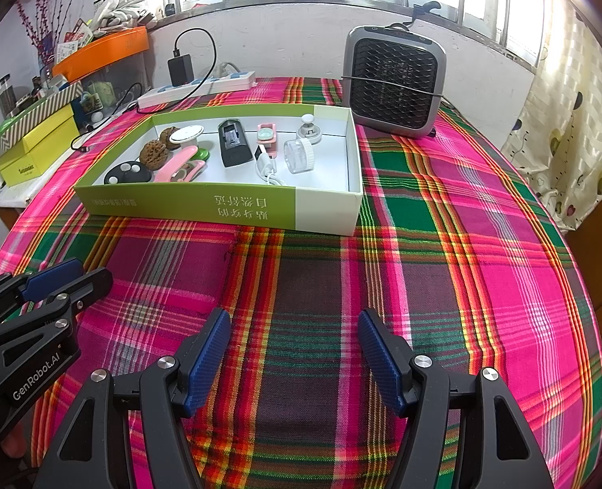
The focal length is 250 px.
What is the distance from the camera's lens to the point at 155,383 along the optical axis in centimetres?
5.7

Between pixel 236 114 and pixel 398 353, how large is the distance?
0.860ft

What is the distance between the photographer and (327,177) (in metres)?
0.20

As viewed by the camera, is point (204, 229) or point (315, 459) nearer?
point (315, 459)

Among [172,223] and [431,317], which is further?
[172,223]

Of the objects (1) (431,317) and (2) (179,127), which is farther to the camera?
(2) (179,127)

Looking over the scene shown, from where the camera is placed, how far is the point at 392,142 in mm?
247

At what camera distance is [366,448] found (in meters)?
0.08

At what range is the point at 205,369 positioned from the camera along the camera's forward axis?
0.253 ft

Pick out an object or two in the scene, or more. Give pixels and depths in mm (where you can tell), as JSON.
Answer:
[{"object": "curtain", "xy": [566, 141]}, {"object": "clear round jar", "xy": [298, 155]}, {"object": "grey fan heater", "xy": [394, 85], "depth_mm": 216}]

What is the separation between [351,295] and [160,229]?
0.461 ft

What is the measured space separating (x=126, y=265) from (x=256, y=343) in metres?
0.11

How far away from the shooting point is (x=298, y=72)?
19.27 inches

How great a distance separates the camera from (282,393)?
0.324ft

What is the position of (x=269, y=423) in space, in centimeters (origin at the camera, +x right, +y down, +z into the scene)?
(-1.3, 8.0, 8.9)

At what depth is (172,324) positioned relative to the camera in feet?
0.39

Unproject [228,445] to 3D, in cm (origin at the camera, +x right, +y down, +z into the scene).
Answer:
(-3.2, 9.0, 8.0)

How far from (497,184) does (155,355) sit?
1.160 feet
